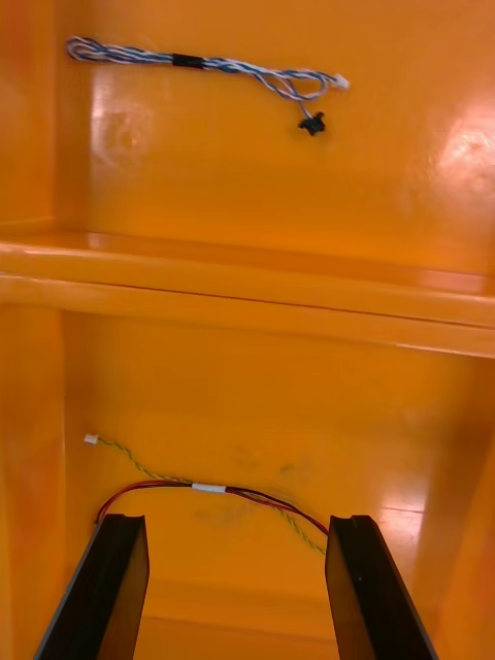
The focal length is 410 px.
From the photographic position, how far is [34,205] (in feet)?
0.75

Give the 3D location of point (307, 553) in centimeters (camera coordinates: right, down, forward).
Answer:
(5.2, 17.0, 30.7)

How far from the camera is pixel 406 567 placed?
1.010 feet

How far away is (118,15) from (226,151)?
9.1 cm

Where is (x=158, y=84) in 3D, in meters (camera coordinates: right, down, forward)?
(-0.046, -0.139, 0.229)

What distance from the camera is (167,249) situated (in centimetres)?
22.2

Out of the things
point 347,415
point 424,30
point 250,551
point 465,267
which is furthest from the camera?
point 250,551

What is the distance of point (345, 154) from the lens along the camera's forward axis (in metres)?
0.23

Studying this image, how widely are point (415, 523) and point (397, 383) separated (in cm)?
11.3

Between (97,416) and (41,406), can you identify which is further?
(97,416)

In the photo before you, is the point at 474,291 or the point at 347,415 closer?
the point at 474,291

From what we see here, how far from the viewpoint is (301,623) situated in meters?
0.33

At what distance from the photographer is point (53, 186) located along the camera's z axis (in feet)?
0.80

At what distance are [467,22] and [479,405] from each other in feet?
0.74

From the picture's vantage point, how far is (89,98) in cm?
23.2

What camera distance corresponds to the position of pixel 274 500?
0.968ft

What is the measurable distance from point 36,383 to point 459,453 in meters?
0.28

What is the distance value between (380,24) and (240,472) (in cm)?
28.7

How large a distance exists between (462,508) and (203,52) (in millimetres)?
344

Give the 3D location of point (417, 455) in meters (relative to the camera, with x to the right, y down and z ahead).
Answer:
(0.125, 0.088, 0.283)

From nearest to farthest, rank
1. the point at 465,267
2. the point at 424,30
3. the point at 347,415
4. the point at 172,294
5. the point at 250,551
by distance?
the point at 172,294 → the point at 424,30 → the point at 465,267 → the point at 347,415 → the point at 250,551

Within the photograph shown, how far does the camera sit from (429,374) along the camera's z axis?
0.27 m
